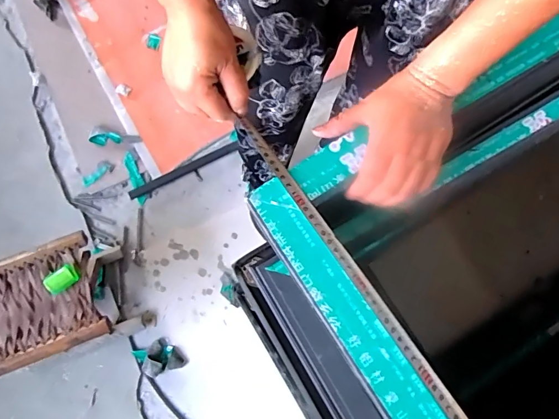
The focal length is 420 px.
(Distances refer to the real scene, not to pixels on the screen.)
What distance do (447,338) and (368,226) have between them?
34.29 inches

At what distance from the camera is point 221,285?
1190 mm

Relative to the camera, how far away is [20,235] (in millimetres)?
1260

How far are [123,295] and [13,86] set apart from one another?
2.637 ft

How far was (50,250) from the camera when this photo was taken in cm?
92.9

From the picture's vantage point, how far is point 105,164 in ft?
4.205

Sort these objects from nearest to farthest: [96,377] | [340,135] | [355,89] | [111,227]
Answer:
[340,135] → [355,89] → [96,377] → [111,227]

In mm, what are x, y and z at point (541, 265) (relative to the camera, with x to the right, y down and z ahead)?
(746, 160, 1230)

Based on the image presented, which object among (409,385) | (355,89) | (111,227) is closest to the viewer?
(409,385)

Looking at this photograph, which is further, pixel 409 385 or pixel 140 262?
pixel 140 262

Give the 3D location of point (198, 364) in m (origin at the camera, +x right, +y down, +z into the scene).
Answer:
(-0.222, 0.423, 1.139)

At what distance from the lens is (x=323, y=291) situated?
401 millimetres

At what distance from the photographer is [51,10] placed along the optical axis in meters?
1.408

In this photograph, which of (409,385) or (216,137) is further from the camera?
(216,137)

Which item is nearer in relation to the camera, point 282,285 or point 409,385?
point 409,385

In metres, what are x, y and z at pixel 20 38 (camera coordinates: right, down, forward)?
(-0.892, -0.588, 1.413)

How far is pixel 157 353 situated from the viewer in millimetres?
1127

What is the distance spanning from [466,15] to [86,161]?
118.4 centimetres

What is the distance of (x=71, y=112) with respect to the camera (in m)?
1.330

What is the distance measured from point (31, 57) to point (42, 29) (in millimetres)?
103

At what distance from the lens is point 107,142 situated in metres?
1.279

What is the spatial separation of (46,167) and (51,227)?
19.3 centimetres

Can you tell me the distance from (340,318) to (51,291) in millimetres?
772
